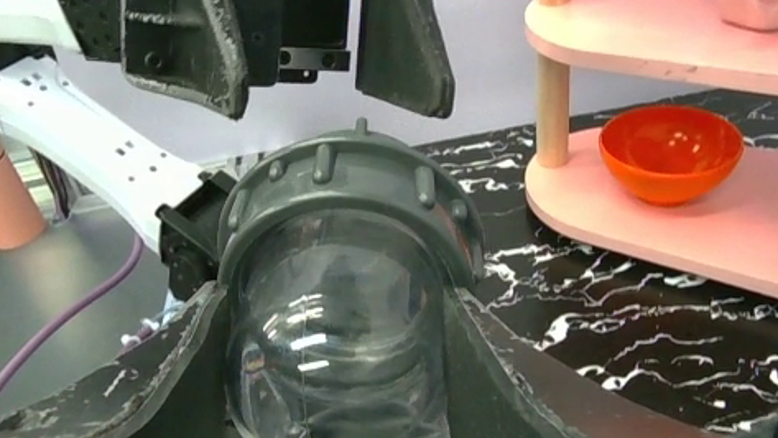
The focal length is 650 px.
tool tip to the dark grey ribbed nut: 3 cm
